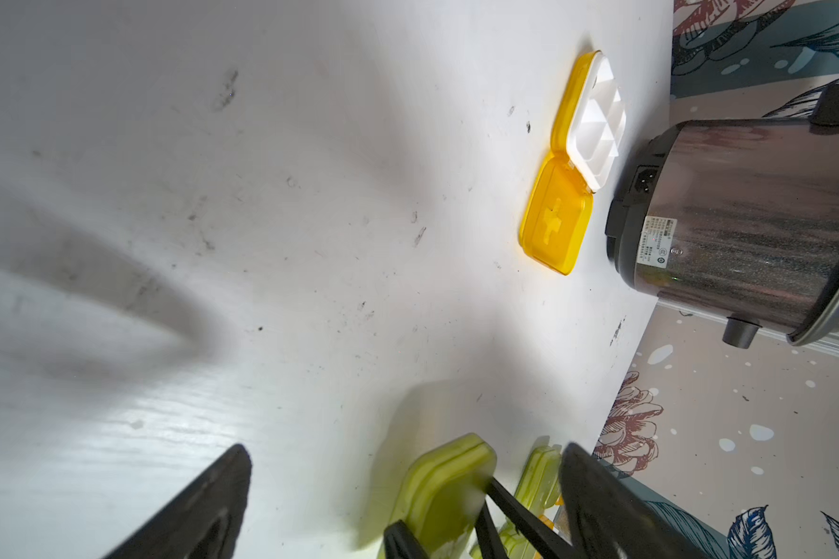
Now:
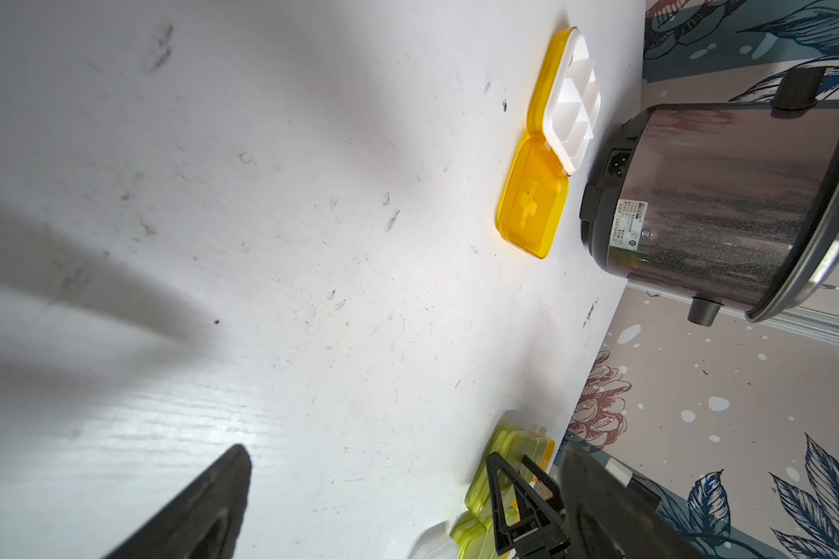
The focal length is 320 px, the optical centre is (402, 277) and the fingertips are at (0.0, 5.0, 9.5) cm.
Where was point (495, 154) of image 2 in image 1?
[518, 173]
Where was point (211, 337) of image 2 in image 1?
[254, 343]
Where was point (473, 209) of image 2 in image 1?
[497, 226]
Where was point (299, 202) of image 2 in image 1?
[336, 221]
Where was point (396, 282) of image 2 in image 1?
[421, 295]
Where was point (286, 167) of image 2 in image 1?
[325, 189]
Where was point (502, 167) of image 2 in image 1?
[525, 185]
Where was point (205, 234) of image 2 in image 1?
[254, 249]
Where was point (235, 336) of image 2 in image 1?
[276, 342]
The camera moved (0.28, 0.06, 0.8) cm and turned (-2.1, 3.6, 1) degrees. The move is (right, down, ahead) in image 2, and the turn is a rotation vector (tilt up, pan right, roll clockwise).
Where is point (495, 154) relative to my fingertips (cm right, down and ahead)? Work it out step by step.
Match in image 1: (518, 173)
Lens distortion: small
Corrected for the turn = (518, 173) rotated by (2.1, -3.6, -1) degrees = (495, 160)
Disparity in y = 160 - 154 = 6 px, too small to triangulate
Estimated depth ≈ 20.6 cm
Right of the camera ≈ 6.0 cm
Down from the camera ≈ -7.4 cm
From the fingertips = (right, down, depth) - fingertips = (6.0, -7.4, 20.6) - (0.0, 5.0, 9.5) = (6.0, -12.4, 11.1) cm
If I closed now, would that point be between the fingertips? no
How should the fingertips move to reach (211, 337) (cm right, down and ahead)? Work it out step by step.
Match in image 1: (254, 343)
Lens distortion: small
Corrected for the turn = (254, 343) rotated by (2.1, -3.6, -1) degrees = (231, 336)
Disparity in x = 231 - 211 = 20 px
Pixels from centre = 231 - 402 = -171 px
Depth = (focal length × move right - pixels from centre × move ahead) / disparity = (320 × 0.28 - (-171) × 0.8) / 20 = (89.6 - (-136.8)) / 20 = 226.4 / 20 = 11.3 cm
Right of the camera = (x - centre x) × depth / focal length = (211 - 402) × 11.3 / 320 = -6.7 cm
Down from the camera = (y - centre y) × depth / focal length = (337 - 277) × 11.3 / 320 = 2.1 cm
From the fingertips = (right, down, depth) - fingertips = (-6.7, 2.1, 11.3) - (0.0, 5.0, 9.5) = (-6.7, -2.9, 1.8) cm
If I closed now, would that point be between the fingertips? no
